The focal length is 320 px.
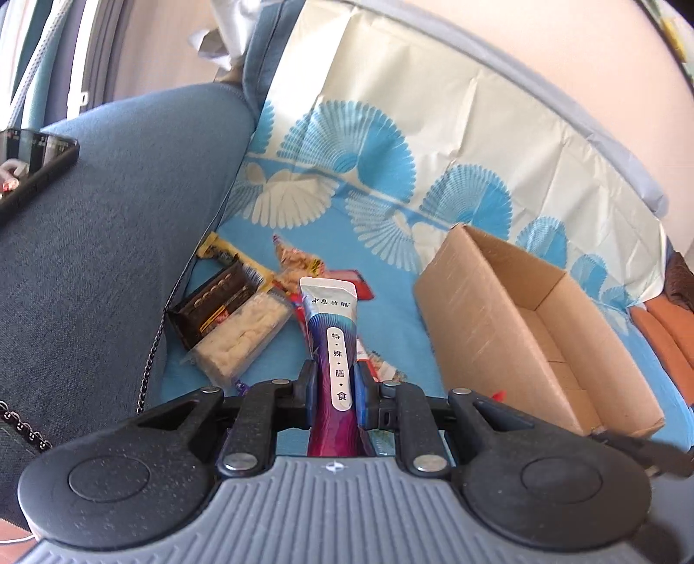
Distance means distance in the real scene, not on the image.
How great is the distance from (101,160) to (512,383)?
375 mm

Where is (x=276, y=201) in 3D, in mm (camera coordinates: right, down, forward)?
(-92, -135, 473)

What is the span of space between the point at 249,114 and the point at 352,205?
0.836 ft

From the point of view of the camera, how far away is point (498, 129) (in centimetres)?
60.5

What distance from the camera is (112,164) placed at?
0.544ft

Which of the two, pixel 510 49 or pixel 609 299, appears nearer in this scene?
pixel 510 49

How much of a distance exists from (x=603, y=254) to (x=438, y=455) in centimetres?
118.1

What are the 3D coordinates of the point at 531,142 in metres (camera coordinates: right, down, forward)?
(0.480, -0.365, 0.630)

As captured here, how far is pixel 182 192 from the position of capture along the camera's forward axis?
24.1cm

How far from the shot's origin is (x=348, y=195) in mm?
563

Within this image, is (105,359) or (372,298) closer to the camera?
(105,359)

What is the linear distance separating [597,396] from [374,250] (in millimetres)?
458

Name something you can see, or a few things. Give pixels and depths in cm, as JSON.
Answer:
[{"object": "glossy purple sachet", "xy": [332, 343], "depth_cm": 14.3}, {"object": "cardboard box", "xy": [486, 313], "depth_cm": 32.0}]

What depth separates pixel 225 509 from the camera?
46 millimetres

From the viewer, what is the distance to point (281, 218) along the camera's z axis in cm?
47.3

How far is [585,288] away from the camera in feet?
2.852

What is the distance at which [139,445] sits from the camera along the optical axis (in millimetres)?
58

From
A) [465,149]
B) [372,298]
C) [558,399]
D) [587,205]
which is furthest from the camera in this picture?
[587,205]
